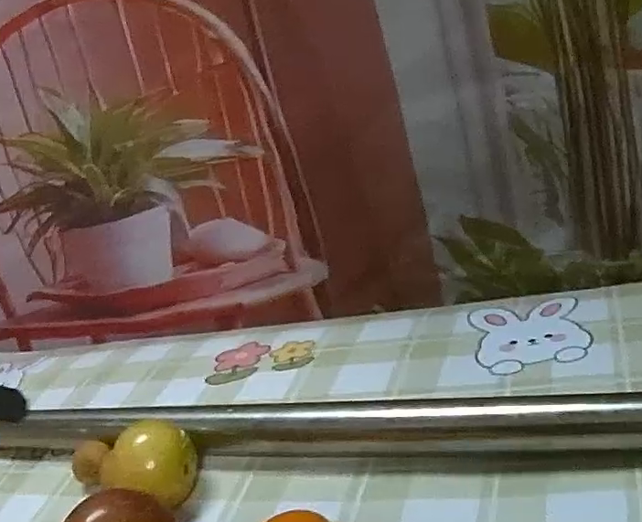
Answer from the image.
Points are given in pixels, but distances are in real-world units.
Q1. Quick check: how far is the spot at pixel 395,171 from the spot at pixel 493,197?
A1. 9.7 centimeters

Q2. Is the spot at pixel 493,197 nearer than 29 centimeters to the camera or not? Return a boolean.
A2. false

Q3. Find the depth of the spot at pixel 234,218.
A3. 71.4 centimeters

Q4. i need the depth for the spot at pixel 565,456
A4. 30.1 centimeters

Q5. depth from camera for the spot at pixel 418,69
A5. 61.2 centimeters

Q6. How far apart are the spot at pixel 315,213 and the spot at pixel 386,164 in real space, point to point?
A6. 9.1 centimeters

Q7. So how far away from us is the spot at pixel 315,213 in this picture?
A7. 69.6 centimeters

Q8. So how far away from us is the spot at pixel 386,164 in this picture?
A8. 65.7 centimeters

